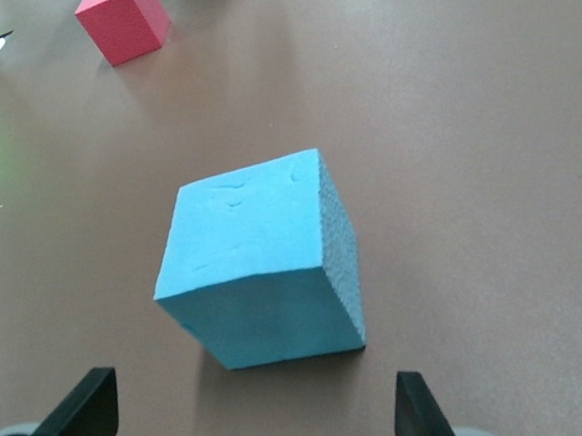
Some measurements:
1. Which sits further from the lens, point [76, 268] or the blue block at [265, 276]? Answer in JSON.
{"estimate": "point [76, 268]"}
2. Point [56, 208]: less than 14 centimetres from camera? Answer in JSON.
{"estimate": false}
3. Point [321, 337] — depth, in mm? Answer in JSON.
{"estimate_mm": 186}
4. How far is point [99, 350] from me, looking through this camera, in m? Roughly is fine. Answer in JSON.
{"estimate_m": 0.24}
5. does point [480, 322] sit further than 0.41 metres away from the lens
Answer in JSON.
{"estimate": false}
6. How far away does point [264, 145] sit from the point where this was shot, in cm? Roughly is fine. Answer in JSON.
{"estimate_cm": 30}
